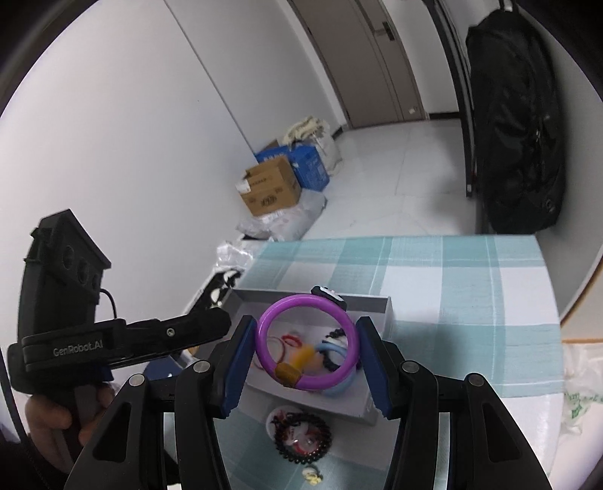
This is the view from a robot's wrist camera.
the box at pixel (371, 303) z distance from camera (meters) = 0.19
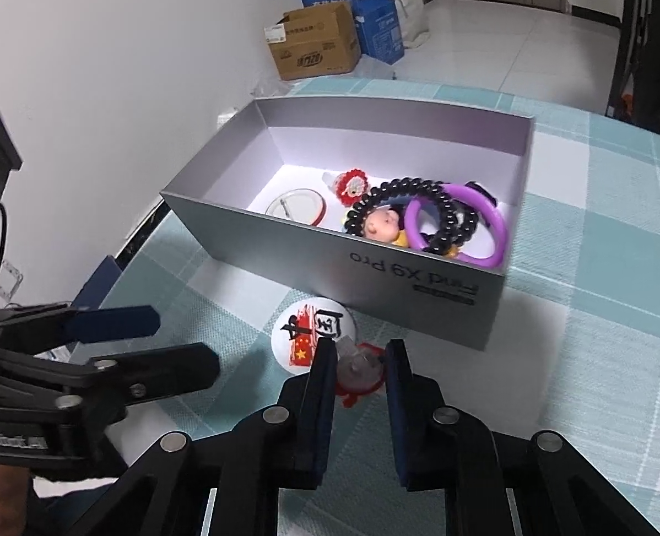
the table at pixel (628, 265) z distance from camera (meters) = 0.13
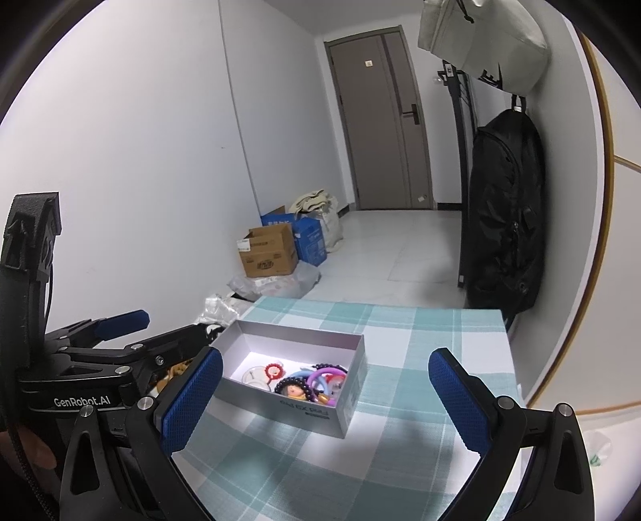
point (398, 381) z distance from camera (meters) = 0.26
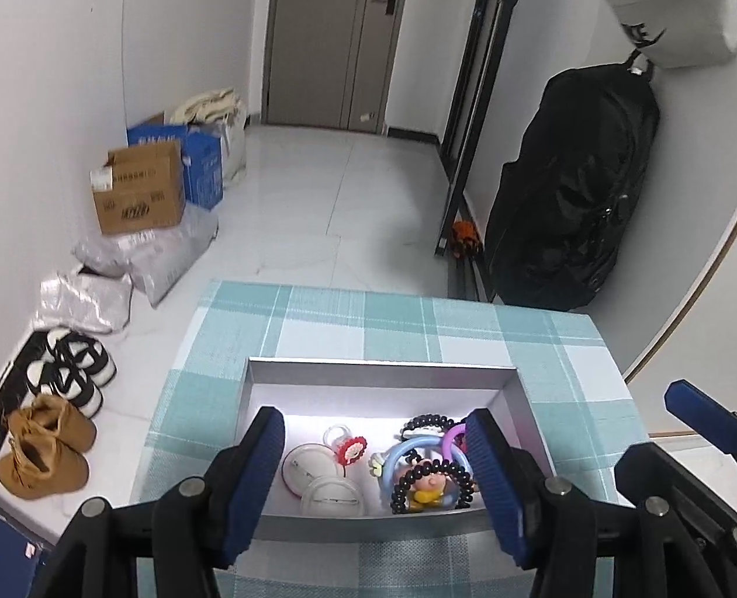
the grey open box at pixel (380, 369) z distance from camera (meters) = 0.22
